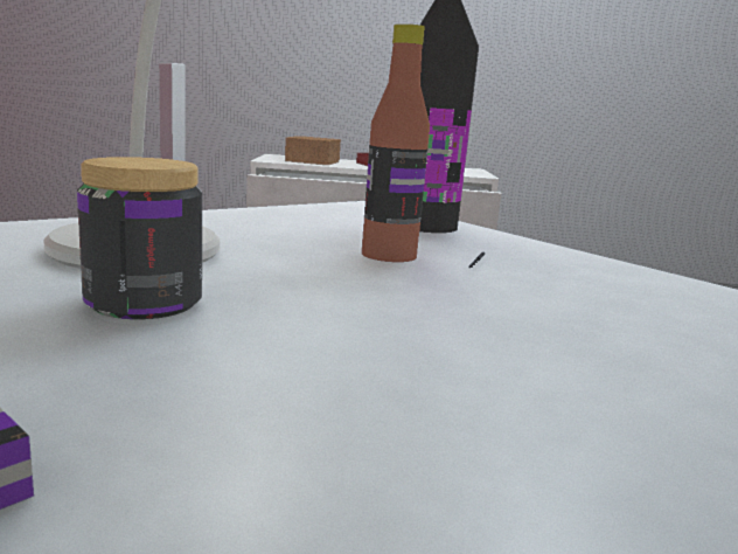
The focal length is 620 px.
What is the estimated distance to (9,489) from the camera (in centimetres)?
23.0

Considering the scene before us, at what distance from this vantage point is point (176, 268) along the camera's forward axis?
431mm

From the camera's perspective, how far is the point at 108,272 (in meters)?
0.42

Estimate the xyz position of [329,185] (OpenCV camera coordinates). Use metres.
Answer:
(-0.114, -0.267, 1.810)

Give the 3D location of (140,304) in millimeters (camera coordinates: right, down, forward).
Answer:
(-157, 19, 423)

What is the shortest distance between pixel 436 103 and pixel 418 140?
172 millimetres

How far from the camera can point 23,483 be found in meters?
0.23

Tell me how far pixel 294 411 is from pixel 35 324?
0.21 metres

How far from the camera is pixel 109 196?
0.40 metres

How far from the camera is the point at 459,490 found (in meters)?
0.27

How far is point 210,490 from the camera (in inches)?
9.96

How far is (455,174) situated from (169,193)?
463mm

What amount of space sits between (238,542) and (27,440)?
0.09 m

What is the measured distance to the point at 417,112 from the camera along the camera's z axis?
615 millimetres

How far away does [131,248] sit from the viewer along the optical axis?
16.18 inches

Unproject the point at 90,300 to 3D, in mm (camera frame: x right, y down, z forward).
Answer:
(-195, 17, 429)

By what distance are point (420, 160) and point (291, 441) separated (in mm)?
396
